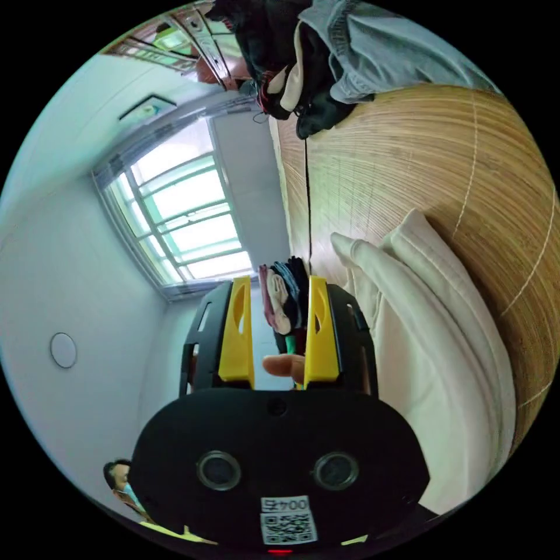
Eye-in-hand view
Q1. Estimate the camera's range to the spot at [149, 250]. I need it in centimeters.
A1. 226.8 cm

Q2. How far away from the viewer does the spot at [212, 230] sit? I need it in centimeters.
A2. 221.4 cm

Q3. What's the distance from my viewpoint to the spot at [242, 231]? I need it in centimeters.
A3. 219.8 cm

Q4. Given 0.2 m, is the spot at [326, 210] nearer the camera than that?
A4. No

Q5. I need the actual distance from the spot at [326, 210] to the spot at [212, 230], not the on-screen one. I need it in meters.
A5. 2.204 m

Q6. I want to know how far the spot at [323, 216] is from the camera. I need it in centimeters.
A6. 45.4 cm

